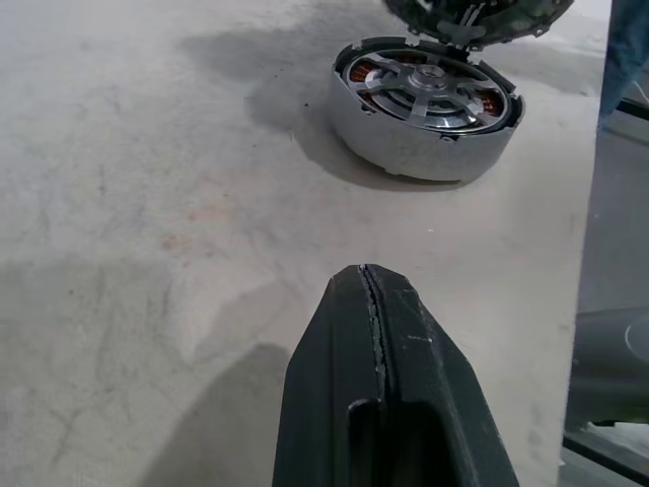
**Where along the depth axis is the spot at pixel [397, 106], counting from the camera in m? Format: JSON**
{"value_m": 0.150}

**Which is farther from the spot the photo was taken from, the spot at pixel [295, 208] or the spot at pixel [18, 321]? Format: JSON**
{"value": "spot at pixel [295, 208]"}

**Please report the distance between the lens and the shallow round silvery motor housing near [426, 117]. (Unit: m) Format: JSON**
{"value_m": 0.148}

